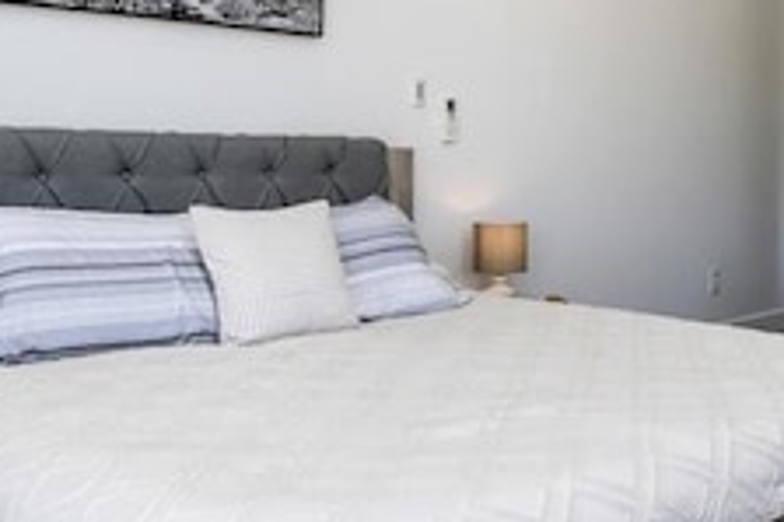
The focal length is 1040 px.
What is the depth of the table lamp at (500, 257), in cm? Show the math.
Edge pixels: (500, 220), (500, 294)
Real size ≈ 29.1 cm
Size in the image = 294 − 220 = 74 px
Depth = focal length × real size ÷ size in the image = 1040 × 29.1 ÷ 74 = 409.0 cm
